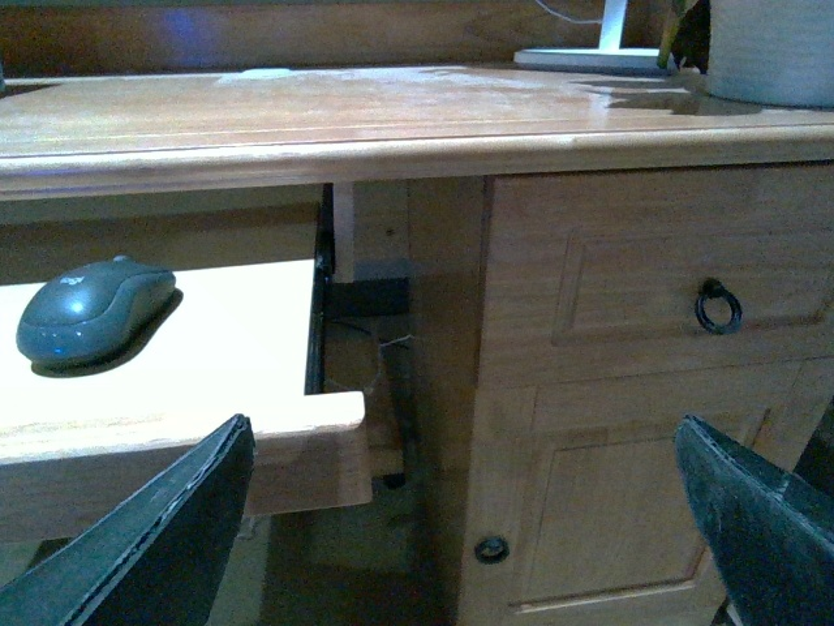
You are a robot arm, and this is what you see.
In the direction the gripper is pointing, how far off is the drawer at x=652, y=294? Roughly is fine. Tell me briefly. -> Close to 306 mm.
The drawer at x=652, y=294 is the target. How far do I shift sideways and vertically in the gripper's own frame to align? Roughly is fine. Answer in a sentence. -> Move the gripper 185 mm to the right and 127 mm down.
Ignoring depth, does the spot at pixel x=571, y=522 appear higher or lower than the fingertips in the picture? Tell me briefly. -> In the picture, the spot at pixel x=571, y=522 appears lower than the fingertips.
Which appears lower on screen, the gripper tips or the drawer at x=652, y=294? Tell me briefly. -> The gripper tips are lower in the picture.
